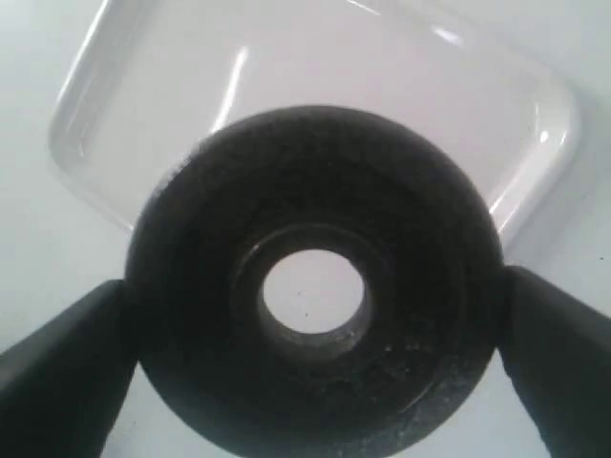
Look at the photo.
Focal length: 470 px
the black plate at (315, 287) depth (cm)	26.3
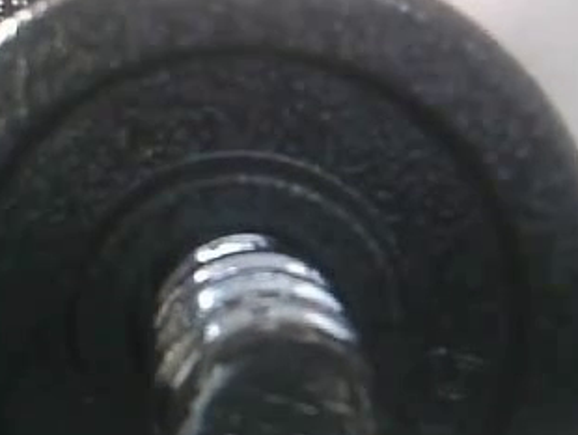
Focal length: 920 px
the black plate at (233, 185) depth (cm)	9.3
